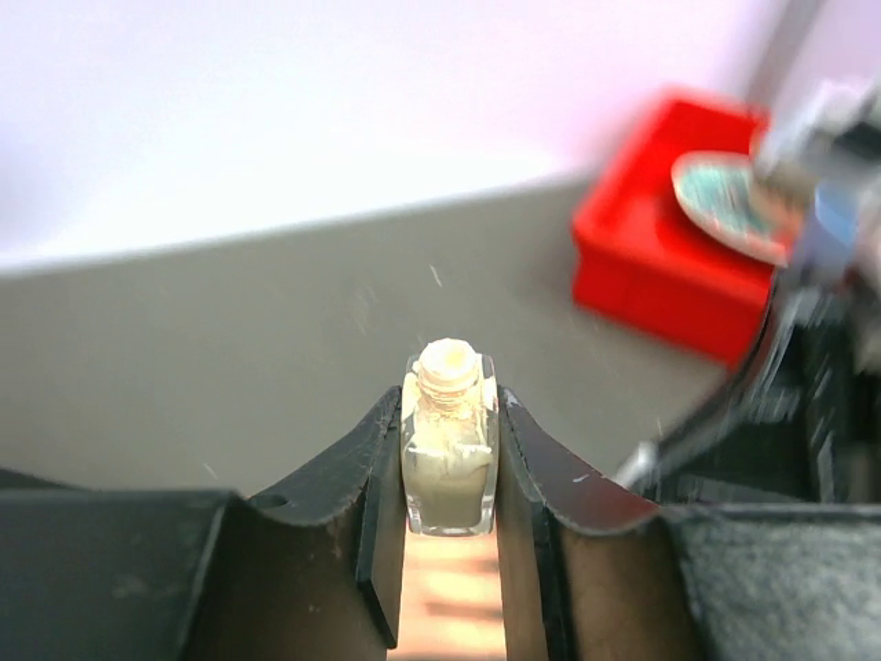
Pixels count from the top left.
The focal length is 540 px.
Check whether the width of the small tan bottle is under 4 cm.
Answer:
Yes
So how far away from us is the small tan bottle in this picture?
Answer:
About 10.8 cm
